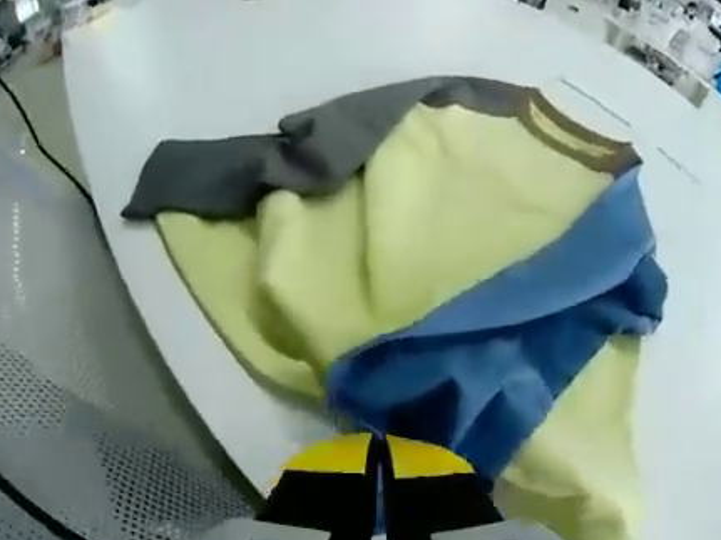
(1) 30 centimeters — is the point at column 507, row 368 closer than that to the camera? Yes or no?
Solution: Yes.
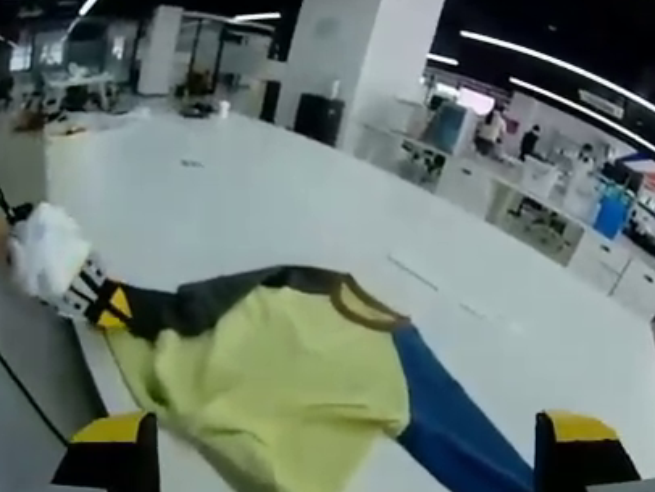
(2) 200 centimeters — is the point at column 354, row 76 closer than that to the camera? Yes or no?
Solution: No.
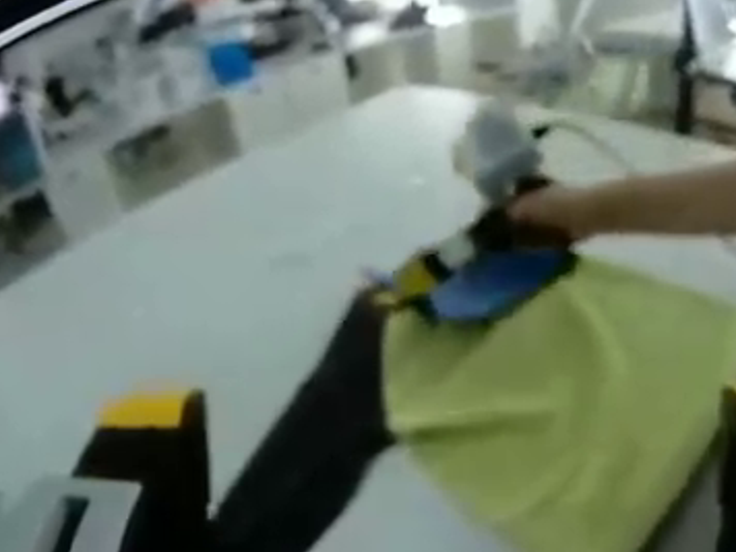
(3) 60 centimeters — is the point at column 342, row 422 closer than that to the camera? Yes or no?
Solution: Yes.
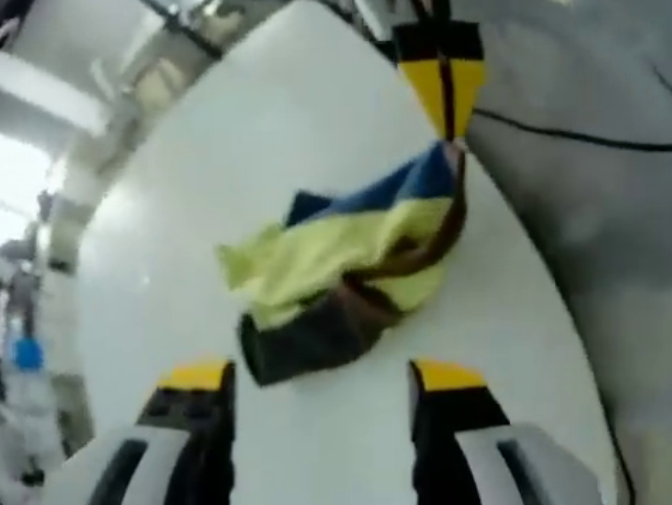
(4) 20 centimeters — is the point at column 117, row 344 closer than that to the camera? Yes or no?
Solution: No.
